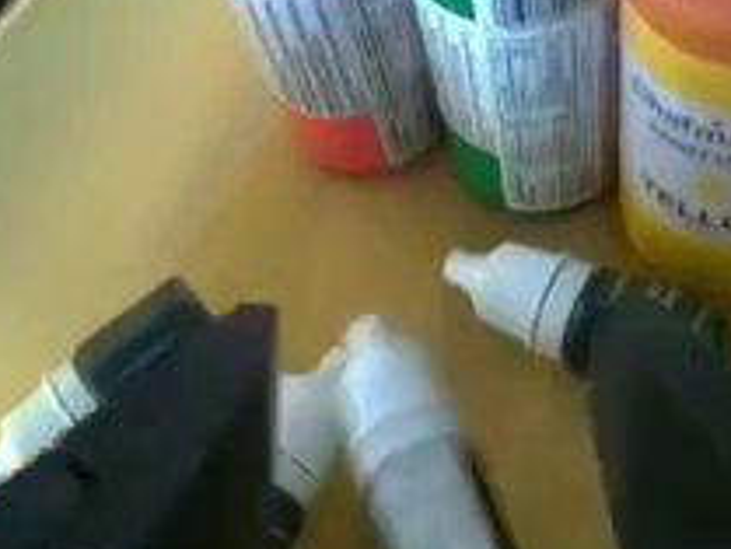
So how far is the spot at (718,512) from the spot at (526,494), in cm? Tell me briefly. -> Looks like 10.6 centimetres.
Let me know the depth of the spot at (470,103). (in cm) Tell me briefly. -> I'd estimate 17.9 centimetres.
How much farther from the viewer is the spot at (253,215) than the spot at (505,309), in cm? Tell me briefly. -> About 3.0 centimetres further away.
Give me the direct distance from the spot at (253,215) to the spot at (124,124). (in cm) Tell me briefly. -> About 3.0 centimetres apart.
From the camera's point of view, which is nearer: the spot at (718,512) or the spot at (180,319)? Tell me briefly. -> The spot at (718,512) is in front.
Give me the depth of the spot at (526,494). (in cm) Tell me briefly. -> Maybe 18.6 centimetres.
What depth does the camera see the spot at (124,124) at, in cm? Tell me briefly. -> I'd say 21.0 centimetres.
